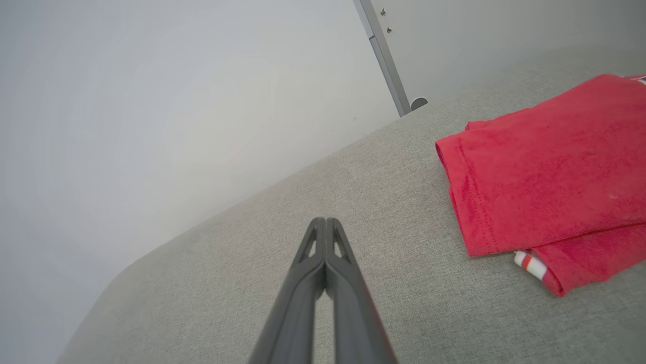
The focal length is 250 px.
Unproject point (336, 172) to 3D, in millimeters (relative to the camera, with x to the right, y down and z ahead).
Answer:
(20, -13, 368)

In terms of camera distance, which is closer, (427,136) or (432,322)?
(432,322)

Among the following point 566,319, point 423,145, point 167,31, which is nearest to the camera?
point 566,319

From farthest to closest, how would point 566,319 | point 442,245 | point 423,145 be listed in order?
point 423,145, point 442,245, point 566,319

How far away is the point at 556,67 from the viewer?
29.7 centimetres

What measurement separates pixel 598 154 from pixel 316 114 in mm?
525

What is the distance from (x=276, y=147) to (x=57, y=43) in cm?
49.4

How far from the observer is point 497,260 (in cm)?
17.2

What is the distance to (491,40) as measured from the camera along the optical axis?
587 mm

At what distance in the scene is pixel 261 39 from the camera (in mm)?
531

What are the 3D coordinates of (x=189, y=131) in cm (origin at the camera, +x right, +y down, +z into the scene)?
(-32.5, -12.0, 60.4)

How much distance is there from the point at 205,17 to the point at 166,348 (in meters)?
0.581

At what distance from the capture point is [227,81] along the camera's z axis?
571 millimetres

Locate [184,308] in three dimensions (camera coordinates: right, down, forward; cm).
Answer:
(-17.8, 16.4, 31.4)

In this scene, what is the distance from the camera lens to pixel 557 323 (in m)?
0.132

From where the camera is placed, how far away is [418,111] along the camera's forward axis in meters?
0.398

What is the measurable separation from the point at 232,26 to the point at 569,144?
585 mm

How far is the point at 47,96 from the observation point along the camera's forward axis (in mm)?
517

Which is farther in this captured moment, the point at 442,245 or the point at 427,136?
the point at 427,136

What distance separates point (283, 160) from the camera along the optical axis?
2.216 ft

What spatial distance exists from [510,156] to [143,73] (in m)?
0.670

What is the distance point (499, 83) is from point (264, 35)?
45.0cm

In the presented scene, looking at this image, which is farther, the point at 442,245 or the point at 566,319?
the point at 442,245
